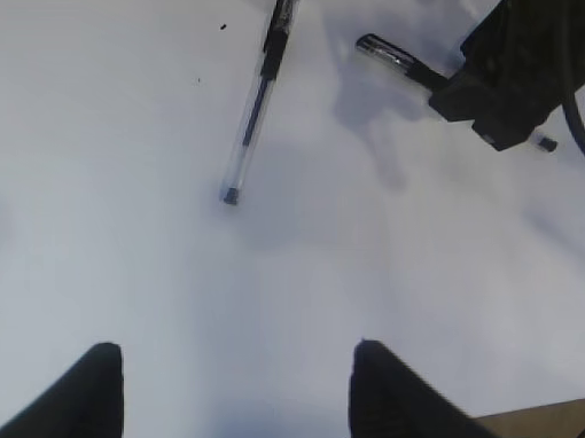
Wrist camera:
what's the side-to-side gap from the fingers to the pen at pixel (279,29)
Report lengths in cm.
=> Right 2.8 cm
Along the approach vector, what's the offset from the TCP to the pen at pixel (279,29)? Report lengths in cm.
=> 27.1 cm
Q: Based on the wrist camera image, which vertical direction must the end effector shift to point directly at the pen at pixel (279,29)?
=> Up
